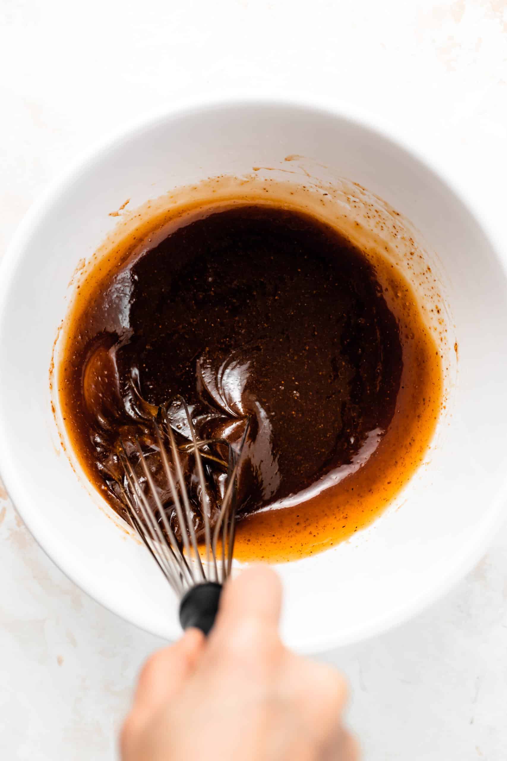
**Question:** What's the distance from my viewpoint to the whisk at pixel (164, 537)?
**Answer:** Roughly 46.5 centimetres

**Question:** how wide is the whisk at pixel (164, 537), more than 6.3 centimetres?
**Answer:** No

